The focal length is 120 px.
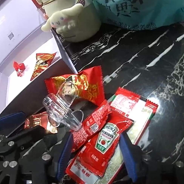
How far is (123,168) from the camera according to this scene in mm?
111

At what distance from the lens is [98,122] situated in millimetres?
135

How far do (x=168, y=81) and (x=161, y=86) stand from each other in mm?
13

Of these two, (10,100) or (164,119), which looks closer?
(164,119)

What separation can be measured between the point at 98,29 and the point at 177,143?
25.3 centimetres

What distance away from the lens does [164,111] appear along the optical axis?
4.88 inches

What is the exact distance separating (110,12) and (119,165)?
241 millimetres

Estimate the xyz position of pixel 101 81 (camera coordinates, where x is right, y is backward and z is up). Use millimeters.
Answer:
(12, -147, 13)

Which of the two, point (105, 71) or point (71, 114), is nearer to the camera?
point (71, 114)

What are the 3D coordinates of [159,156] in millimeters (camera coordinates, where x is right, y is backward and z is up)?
(78, -102, -72)

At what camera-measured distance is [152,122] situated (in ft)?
0.41

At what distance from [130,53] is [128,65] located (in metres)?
0.03

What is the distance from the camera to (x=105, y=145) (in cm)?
12.1

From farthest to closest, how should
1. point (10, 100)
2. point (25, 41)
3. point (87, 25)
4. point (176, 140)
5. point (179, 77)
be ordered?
1. point (25, 41)
2. point (10, 100)
3. point (87, 25)
4. point (179, 77)
5. point (176, 140)

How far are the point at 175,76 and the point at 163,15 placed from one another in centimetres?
12.5

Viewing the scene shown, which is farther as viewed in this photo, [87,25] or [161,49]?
[87,25]

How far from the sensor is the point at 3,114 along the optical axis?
16.2cm

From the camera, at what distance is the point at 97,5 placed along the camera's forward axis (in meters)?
0.18

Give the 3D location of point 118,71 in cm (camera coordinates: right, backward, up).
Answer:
(4.0, -17.7, 3.3)

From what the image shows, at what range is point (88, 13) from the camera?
18.5cm

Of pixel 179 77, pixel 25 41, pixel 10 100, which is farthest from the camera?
pixel 25 41

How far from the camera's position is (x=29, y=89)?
15.7 centimetres

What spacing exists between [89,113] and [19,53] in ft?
1.00
